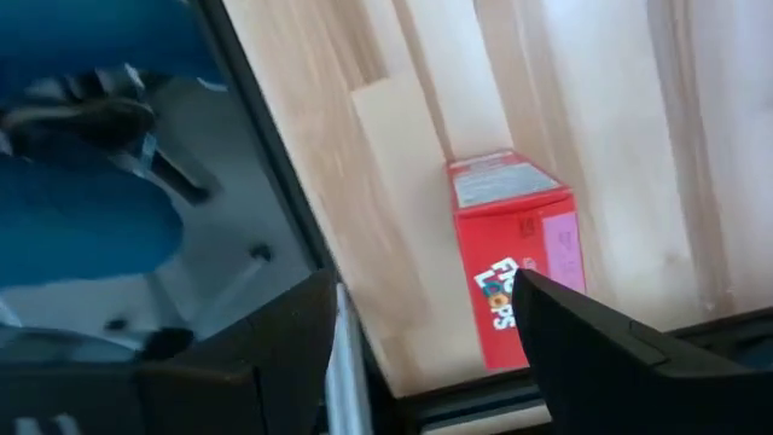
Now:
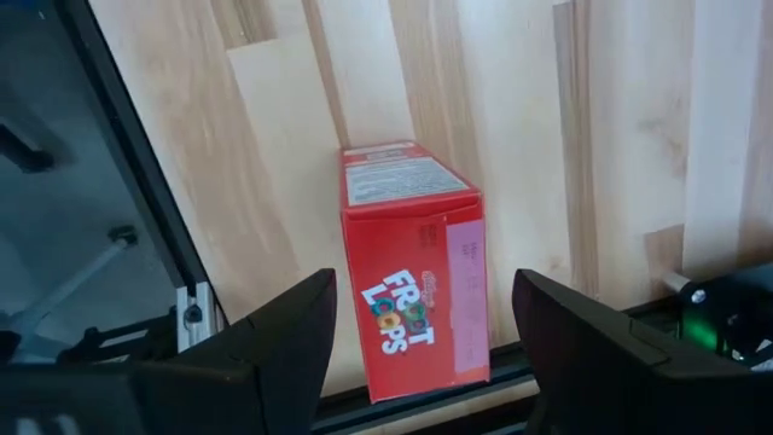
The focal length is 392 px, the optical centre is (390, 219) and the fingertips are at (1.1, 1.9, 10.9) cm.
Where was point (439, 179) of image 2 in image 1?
[534, 180]
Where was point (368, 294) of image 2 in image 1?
[480, 278]
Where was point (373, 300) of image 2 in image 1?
[484, 283]
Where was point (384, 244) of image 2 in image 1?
[490, 237]
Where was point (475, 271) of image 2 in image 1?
[571, 256]
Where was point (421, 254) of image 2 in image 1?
[522, 244]
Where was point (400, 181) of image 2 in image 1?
[501, 185]
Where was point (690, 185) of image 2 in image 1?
out of view
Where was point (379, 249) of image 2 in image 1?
[486, 241]
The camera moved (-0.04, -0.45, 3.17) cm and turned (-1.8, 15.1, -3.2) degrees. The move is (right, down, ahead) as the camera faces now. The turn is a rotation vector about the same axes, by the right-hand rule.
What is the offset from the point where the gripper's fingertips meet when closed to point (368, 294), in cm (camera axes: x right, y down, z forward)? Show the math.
Same point in image 1: (480, 278)
Lens distortion: small
With the camera's turn undone = (480, 278) rotated by (1.8, -15.1, 3.2) degrees = (372, 266)
Disparity in y = 266 - 294 = -28 px
Pixels from centre = 266 - 219 = 47 px
Depth = (focal length · move down - pixels from centre · move ahead) / disparity = (392 · (-0.45) - 47 · 3.17) / (-28) = (-176.4 - 148.99) / (-28) = -325.39 / (-28) = 11.6 cm
Right of the camera = (x - centre x) · depth / focal length = (368 - 390) · 11.6 / 392 = -0.7 cm
Down from the camera = (y - centre y) · depth / focal length = (294 - 219) · 11.6 / 392 = 2.2 cm
Offset = (right, down, depth) - fingertips = (-0.7, 2.2, 11.6) - (1.1, 1.9, 10.9) = (-1.8, 0.3, 0.7) cm
Between the fingers? maybe
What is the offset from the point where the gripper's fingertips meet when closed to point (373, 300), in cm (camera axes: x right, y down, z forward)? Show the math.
Same point in image 1: (484, 283)
Lens distortion: small
With the camera's turn undone = (484, 283) rotated by (1.8, -15.1, 3.2) degrees = (376, 271)
Disparity in y = 271 - 300 = -29 px
Pixels from centre = 271 - 219 = 52 px
Depth = (focal length · move down - pixels from centre · move ahead) / disparity = (392 · (-0.45) - 52 · 3.17) / (-29) = (-176.4 - 164.84) / (-29) = -341.24 / (-29) = 11.8 cm
Right of the camera = (x - centre x) · depth / focal length = (373 - 390) · 11.8 / 392 = -0.5 cm
Down from the camera = (y - centre y) · depth / focal length = (300 - 219) · 11.8 / 392 = 2.4 cm
Offset = (right, down, depth) - fingertips = (-0.5, 2.4, 11.8) - (1.1, 1.9, 10.9) = (-1.6, 0.5, 0.9) cm
Between the fingers? maybe
